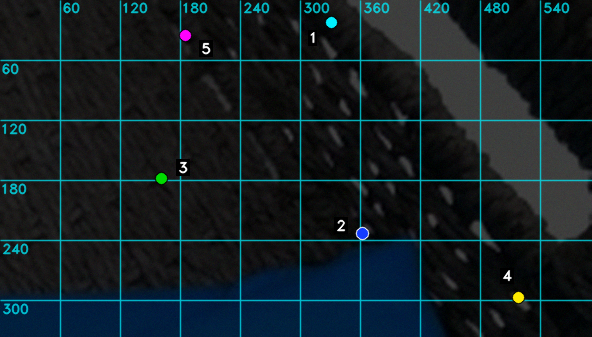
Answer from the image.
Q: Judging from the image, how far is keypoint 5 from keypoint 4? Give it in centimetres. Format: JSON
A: {"result_cm": 13.6}
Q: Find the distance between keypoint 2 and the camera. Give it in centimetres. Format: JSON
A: {"result_cm": 20.6}
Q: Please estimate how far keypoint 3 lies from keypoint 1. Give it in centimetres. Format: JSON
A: {"result_cm": 7.4}
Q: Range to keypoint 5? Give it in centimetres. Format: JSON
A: {"result_cm": 24.4}
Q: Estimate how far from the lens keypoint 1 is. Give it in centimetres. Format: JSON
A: {"result_cm": 17.4}
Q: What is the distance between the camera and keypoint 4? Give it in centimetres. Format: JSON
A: {"result_cm": 16.4}
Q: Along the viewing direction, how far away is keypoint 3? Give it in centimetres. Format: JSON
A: {"result_cm": 21.6}
